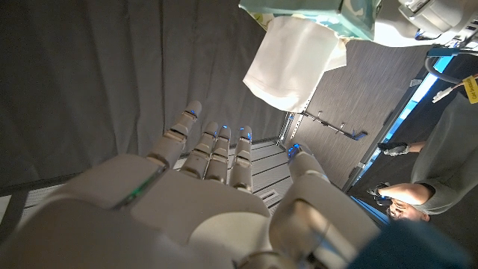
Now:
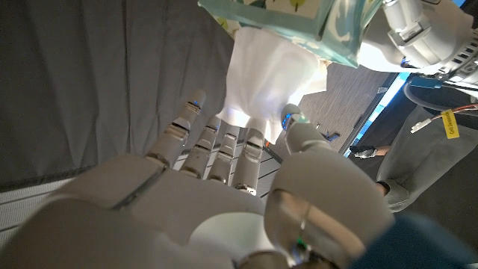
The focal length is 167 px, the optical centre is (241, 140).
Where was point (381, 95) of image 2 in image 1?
[414, 88]
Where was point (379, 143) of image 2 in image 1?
[414, 140]
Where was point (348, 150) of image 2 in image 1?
[377, 149]
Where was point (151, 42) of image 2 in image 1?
[183, 49]
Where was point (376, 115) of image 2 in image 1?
[408, 111]
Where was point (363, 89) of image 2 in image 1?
[392, 83]
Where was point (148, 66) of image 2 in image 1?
[180, 71]
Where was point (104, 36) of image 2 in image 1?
[145, 47]
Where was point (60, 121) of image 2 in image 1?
[111, 122]
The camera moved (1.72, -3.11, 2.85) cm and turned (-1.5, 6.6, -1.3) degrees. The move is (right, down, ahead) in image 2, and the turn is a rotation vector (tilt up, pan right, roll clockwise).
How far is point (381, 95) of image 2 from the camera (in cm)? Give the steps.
Match in image 1: (414, 88)
Lens distortion: small
Without the rotation = (414, 88) rotated by (1.5, -6.6, 1.3) degrees = (380, 92)
Disparity in y = 92 - 95 = -3 px, too small to triangulate
Estimated depth: about 142.7 cm
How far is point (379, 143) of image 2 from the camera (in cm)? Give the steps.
Match in image 1: (414, 140)
Lens distortion: small
Without the rotation = (414, 140) rotated by (1.5, -6.6, 1.3) degrees = (378, 139)
Disparity in y = 139 - 143 = -4 px, too small to triangulate
Estimated depth: about 146.2 cm
